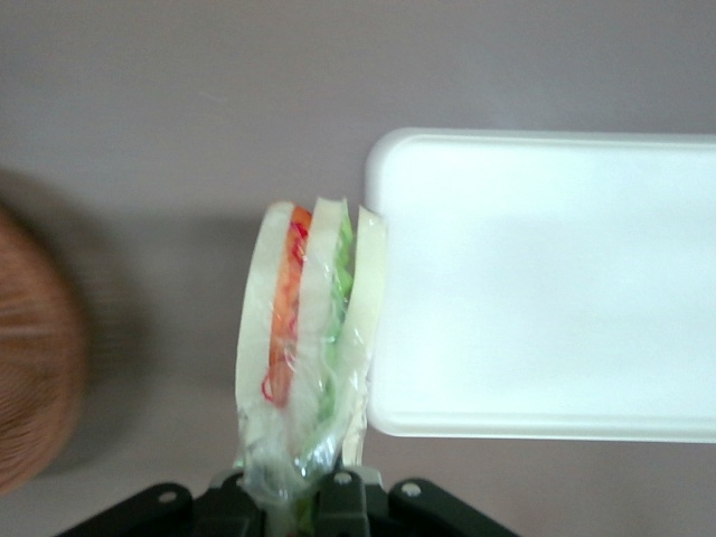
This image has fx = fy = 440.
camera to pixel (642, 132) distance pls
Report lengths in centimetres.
roughly 35.0 centimeters
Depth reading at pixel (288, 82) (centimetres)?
roughly 34.3 centimeters
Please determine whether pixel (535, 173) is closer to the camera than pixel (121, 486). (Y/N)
Y
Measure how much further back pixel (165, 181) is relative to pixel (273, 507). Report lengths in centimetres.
roughly 24.8 centimeters
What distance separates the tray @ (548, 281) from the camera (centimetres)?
roughly 37.6 centimeters
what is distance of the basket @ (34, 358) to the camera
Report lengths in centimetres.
roughly 37.5 centimeters
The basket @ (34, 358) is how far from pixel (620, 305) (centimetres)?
roughly 51.5 centimeters
